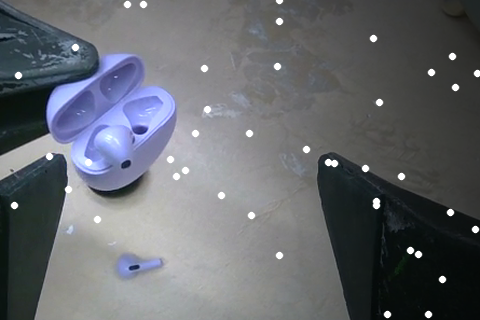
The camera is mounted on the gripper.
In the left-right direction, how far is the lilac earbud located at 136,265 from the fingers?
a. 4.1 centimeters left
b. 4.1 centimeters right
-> a.
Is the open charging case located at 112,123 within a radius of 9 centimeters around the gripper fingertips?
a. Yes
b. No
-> a.
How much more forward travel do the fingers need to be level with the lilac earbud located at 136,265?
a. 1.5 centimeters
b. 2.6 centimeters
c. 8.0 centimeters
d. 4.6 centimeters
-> b.
